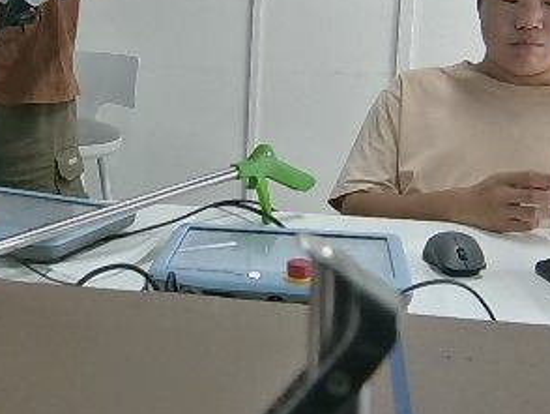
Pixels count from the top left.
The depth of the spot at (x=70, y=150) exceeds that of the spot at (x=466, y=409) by 4 feet.
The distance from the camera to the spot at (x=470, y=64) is 5 feet.
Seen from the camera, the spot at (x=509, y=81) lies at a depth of 5 feet.
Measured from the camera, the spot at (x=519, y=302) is 3 feet away.
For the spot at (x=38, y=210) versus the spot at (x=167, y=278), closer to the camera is the spot at (x=167, y=278).
